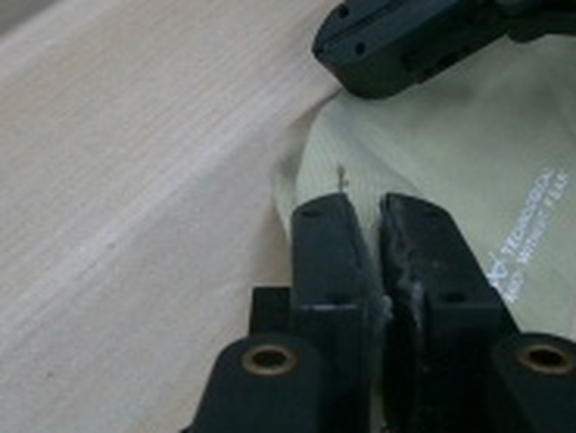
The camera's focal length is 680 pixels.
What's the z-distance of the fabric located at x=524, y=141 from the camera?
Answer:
18.5 cm.
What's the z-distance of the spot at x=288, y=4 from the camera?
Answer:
19.6 cm.
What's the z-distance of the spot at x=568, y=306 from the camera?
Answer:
16.6 cm.
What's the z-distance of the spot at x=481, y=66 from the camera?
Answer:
19.1 cm.
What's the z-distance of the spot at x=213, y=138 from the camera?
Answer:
17.2 cm.
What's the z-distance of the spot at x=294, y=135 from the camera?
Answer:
17.7 cm.
